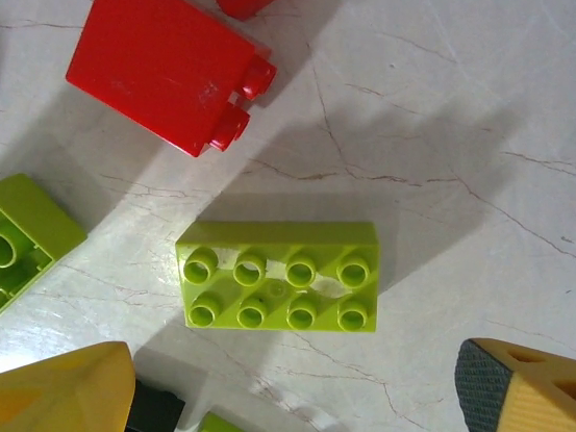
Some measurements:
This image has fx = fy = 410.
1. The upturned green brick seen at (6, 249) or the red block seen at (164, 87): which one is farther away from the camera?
the upturned green brick
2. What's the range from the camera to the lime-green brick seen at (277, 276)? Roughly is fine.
129 mm
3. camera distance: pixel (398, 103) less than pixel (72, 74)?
no
